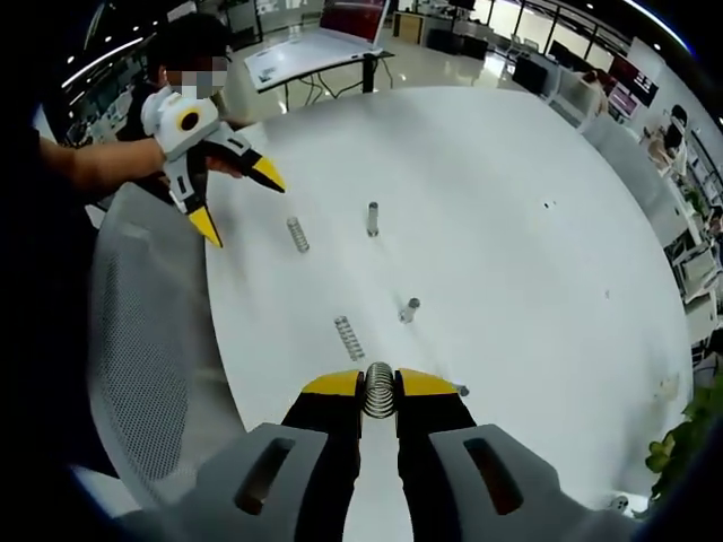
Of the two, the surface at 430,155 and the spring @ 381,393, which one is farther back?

the surface at 430,155

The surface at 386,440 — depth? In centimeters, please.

approximately 20.9 centimeters

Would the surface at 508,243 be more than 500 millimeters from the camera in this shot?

no

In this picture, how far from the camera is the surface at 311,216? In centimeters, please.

approximately 33.3 centimeters

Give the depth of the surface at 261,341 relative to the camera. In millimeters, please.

approximately 255 millimeters

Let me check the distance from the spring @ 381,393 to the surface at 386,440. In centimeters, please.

approximately 16.9 centimeters

